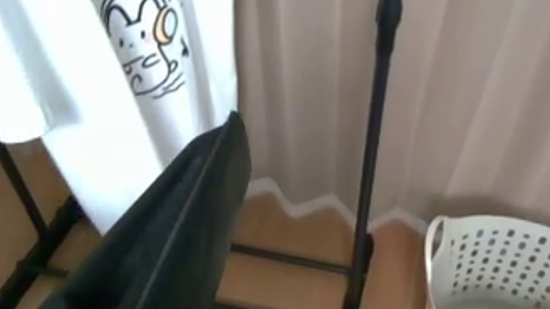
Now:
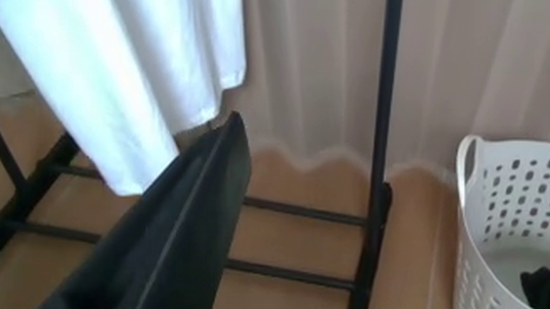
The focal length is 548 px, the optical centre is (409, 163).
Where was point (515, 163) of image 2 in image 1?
[479, 232]
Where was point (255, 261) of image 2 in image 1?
[249, 306]
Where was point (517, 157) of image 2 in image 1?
[481, 227]
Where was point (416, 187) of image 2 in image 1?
[395, 239]
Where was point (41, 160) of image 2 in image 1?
[59, 208]
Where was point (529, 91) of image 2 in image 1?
[496, 162]
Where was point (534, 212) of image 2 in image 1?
[496, 270]
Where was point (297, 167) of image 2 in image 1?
[290, 213]
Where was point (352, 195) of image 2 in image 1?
[338, 244]
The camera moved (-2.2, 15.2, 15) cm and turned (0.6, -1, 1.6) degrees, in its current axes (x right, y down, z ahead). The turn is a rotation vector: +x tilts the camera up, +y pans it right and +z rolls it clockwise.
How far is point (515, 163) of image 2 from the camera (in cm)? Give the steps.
In image 1: (479, 232)
Lens distortion: small
With the camera's turn undone = (479, 232) rotated by (-0.6, 1, -1.6) degrees = (491, 236)
Shift in y = 236 - 163 = 73 px
Pixels from centre = 236 - 163 = 73 px
Depth = (focal length * move down - pixels from centre * move ahead) / shift = (548 * 15.2 - 73 * 15) / 73 = (8329.6 - 1095) / 73 = 7234.6 / 73 = 99.1 cm
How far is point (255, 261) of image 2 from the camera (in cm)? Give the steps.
In image 1: (249, 306)
Lens distortion: small
With the camera's turn undone = (249, 306) rotated by (-0.6, 1, -1.6) degrees = (263, 316)
Shift in y = 316 - 261 = 55 px
Pixels from centre = 316 - 163 = 153 px
Depth = (focal length * move down - pixels from centre * move ahead) / shift = (548 * 15.2 - 153 * 15) / 55 = (8329.6 - 2295) / 55 = 6034.6 / 55 = 109.7 cm
